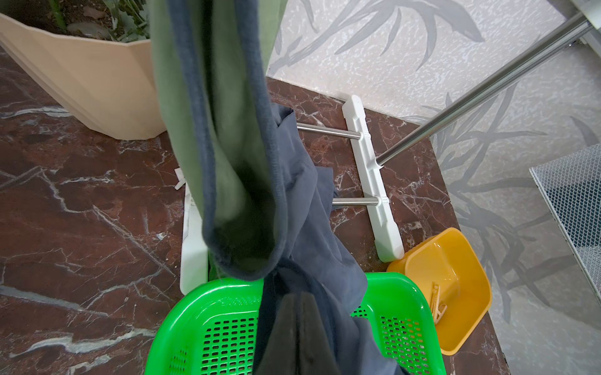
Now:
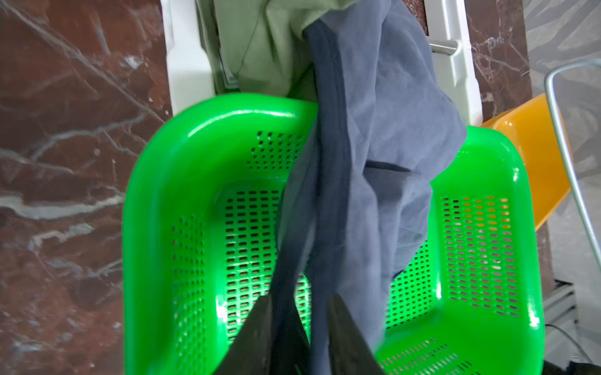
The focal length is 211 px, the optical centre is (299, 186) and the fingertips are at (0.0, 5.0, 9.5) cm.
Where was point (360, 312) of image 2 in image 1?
out of view
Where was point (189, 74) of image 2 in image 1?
[194, 254]
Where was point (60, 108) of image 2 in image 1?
[111, 271]
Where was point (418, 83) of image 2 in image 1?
[326, 259]
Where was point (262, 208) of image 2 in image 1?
[232, 335]
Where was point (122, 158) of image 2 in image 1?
[141, 302]
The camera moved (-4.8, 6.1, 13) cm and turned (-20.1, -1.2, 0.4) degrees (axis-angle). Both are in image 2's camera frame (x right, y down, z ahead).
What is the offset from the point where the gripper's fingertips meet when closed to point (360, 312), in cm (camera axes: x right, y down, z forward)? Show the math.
In image 1: out of view, so can't triangulate
Depth ≈ 10.8 cm
Right of the camera ≈ 3.1 cm
Down from the camera ≈ 6.1 cm
From the fingertips = (right, down, depth) - fingertips = (3.1, 6.1, 10.8) - (0.0, 5.0, 9.5) = (3.1, 1.1, 1.3) cm
Would closing now pinch that exact spot? maybe
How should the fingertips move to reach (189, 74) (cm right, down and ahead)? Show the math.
In image 1: (194, 254)
Lens distortion: small, but non-square pixels can throw off triangulation
Depth ≈ 16.0 cm
Right of the camera ≈ -8.3 cm
Down from the camera ≈ -8.0 cm
From the fingertips = (right, down, depth) - fingertips = (-8.3, -8.0, 16.0) - (0.0, 5.0, 9.5) = (-8.3, -13.0, 6.5) cm
Would closing now pinch that exact spot? no
